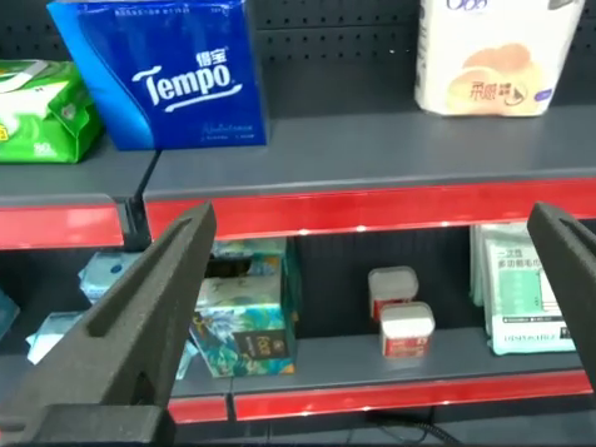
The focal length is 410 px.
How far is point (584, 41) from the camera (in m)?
0.614
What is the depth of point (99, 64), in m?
0.379
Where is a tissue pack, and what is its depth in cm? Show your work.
Position in the image: (162, 51)
Edges: (83, 75), (259, 70)
Size in pixels = √((259 − 83)² + (75 − 70)²) = 176 px
Real size ≈ 16.7 cm
Distance = focal length × real size / size in pixels = 410 × 16.7 / 176 = 38.9 cm
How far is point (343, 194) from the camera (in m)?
0.382
